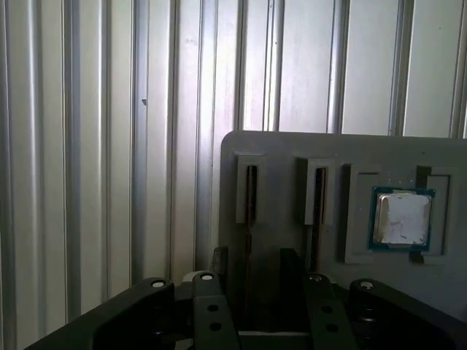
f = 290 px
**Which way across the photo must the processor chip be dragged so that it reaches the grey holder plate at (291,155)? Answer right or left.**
left

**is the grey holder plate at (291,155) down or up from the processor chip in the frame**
up

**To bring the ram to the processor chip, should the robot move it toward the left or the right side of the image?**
right

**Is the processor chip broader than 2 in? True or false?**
false

